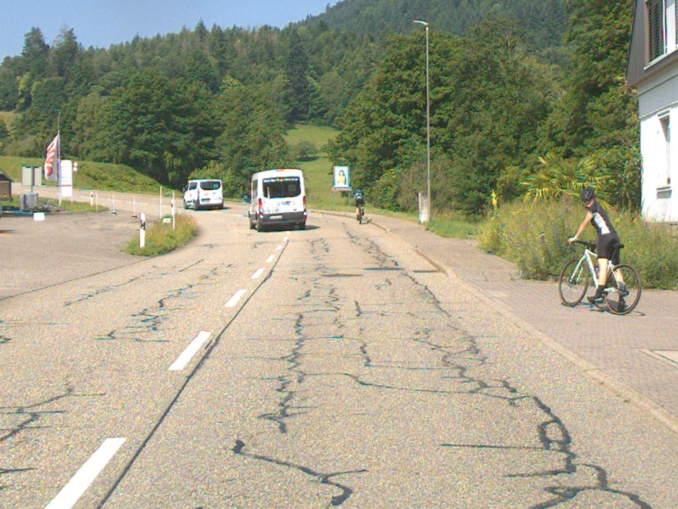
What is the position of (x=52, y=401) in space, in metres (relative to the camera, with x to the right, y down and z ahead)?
(-2.16, 1.05, 8.91)

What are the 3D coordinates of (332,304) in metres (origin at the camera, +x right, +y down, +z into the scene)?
(-0.08, 0.65, 15.96)

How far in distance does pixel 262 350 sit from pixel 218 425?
361 centimetres

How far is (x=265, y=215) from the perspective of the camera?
1864 inches

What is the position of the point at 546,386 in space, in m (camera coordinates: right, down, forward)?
(1.68, 1.01, 9.50)

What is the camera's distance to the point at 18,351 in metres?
11.9

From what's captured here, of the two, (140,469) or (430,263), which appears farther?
(430,263)

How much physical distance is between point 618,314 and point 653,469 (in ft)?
29.0

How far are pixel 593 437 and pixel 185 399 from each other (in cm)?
313

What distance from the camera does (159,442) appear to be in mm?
7393

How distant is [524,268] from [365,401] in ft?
45.2

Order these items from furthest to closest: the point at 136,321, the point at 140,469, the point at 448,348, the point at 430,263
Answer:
the point at 430,263
the point at 136,321
the point at 448,348
the point at 140,469

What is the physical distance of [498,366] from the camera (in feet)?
34.8

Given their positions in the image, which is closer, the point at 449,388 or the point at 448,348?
the point at 449,388

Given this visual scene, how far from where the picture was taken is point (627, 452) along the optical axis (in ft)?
23.4

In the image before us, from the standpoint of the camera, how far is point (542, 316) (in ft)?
47.3

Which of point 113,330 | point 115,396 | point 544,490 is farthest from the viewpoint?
point 113,330

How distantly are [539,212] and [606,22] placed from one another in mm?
48770

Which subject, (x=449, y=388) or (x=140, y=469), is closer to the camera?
(x=140, y=469)

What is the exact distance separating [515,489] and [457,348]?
546cm

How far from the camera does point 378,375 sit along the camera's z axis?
32.8 feet

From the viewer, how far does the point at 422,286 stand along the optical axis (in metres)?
19.2

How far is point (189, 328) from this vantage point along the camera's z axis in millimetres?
13228
